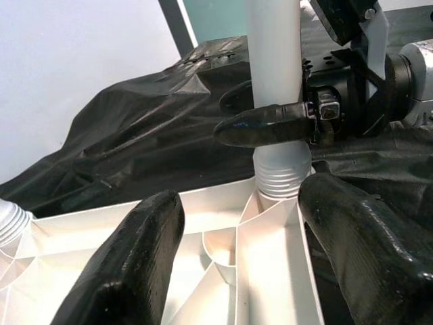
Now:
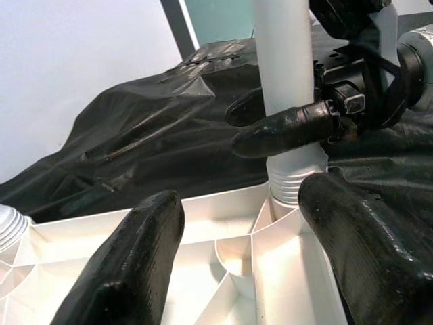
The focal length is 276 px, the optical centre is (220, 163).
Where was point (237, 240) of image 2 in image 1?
[224, 231]
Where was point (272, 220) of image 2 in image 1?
[259, 212]
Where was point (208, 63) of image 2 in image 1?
[204, 61]
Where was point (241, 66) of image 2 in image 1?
[236, 64]
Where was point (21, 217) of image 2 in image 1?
[23, 213]
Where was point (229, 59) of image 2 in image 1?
[225, 57]
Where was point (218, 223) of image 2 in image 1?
[206, 215]
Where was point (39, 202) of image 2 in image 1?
[40, 199]
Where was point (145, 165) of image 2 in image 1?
[141, 162]
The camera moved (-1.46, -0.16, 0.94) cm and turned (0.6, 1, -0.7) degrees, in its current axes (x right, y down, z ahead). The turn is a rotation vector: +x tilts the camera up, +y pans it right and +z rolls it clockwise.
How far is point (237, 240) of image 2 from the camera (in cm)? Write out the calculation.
Match in image 1: (224, 231)
Lens distortion: small
Without the rotation = (224, 231) rotated by (-0.6, -1, 0.7) degrees = (218, 234)
Disparity in x = 218 - 237 = -19 px
Pixels from centre = 218 - 220 = -2 px
Depth = (focal length · move right - pixels from centre · move ahead) / disparity = (276 · (-1.46) - (-2) · 0.94) / (-19) = (-402.96 - (-1.88)) / (-19) = -401.08 / (-19) = 21.1 cm
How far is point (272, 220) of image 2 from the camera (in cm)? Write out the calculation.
Match in image 1: (259, 212)
Lens distortion: small
Without the rotation = (259, 212) rotated by (-0.6, -1, 0.7) degrees = (254, 215)
Disparity in x = 254 - 272 = -18 px
Pixels from centre = 254 - 220 = 34 px
Depth = (focal length · move right - pixels from centre · move ahead) / disparity = (276 · (-1.46) - 34 · 0.94) / (-18) = (-402.96 - 31.96) / (-18) = -434.92 / (-18) = 24.2 cm
